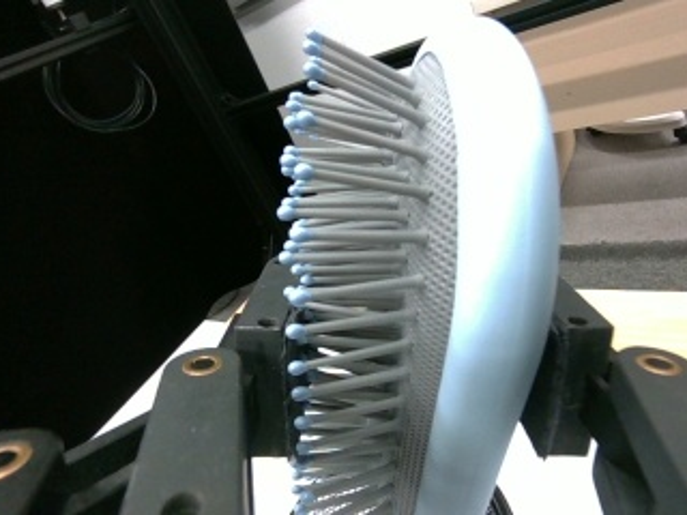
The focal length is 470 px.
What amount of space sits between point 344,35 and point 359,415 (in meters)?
1.382

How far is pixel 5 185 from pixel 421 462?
1.326 meters

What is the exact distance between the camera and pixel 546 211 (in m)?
0.065

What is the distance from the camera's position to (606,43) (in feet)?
3.400

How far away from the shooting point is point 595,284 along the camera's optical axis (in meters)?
1.175

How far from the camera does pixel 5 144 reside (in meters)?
1.108

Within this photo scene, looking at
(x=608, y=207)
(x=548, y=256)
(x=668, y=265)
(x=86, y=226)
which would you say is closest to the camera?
(x=548, y=256)

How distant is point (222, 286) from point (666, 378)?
1.536m

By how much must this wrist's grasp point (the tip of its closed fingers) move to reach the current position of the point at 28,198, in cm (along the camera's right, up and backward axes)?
(-77.5, 15.0, -104.0)

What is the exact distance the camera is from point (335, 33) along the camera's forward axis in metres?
1.313

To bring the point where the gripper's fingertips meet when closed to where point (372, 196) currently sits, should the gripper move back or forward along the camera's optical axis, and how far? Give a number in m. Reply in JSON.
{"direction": "back", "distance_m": 0.028}

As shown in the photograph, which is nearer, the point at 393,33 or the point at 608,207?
the point at 393,33

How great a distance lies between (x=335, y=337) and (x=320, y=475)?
0.084 ft

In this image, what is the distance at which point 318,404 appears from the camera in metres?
0.082

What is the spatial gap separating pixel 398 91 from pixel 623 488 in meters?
0.073

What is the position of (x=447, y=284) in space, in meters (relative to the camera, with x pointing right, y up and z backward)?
(0.016, -0.004, -0.073)

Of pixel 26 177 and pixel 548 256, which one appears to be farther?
pixel 26 177

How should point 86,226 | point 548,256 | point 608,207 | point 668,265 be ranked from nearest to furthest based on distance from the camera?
point 548,256
point 668,265
point 86,226
point 608,207

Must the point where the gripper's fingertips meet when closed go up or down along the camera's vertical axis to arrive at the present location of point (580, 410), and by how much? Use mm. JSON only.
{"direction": "down", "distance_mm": 20}

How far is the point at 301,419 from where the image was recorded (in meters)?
0.081

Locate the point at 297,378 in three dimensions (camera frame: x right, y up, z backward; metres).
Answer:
(-0.008, -0.021, -0.082)

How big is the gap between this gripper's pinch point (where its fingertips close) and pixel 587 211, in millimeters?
1510

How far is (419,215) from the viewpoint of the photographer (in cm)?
8.0

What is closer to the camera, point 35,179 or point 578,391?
point 578,391

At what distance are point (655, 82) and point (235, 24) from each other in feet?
3.388

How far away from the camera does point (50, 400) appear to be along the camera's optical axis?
120.0 cm

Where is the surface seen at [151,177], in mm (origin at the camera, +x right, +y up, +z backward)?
(-550, 232, -1358)
